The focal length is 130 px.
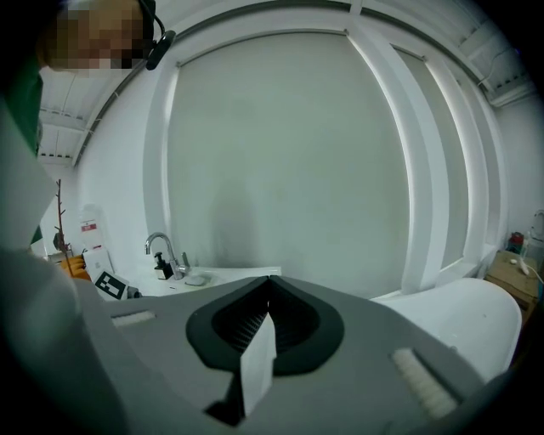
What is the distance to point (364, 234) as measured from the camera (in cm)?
51.7

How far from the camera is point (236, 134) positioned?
59.1cm

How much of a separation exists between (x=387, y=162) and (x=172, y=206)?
3.935ft

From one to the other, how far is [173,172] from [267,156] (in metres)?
0.594

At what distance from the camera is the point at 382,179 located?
480 mm

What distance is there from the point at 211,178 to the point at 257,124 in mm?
366

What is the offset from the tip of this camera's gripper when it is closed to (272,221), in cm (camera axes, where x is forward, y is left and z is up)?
(48.5, -1.1, 2.2)

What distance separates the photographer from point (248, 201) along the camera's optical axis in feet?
1.977

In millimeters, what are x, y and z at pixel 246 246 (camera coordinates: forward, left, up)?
(618, 121, -159)

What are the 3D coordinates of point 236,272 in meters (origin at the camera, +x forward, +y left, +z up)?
(0.576, 0.166, -0.277)

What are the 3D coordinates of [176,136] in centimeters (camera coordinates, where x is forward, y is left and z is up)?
(65.7, 62.7, 51.7)

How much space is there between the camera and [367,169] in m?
0.493

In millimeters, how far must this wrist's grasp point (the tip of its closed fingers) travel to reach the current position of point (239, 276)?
514

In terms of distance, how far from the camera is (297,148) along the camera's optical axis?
0.547 m

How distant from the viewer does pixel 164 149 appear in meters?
0.677

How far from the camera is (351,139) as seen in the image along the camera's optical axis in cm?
49.5

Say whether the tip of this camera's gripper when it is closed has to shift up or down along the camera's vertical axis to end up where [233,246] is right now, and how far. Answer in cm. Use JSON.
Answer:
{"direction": "down", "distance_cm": 11.1}

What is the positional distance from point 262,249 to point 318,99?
811 mm

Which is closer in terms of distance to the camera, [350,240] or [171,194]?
[350,240]

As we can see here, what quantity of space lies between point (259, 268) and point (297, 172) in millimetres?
488

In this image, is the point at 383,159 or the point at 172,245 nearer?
the point at 383,159

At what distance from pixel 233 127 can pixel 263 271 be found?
2.466ft

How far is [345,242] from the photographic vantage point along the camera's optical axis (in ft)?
1.762

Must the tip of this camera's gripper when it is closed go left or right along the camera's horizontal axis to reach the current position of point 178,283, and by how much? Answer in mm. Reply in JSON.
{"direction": "left", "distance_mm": 426}

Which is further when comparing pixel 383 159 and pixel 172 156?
pixel 172 156
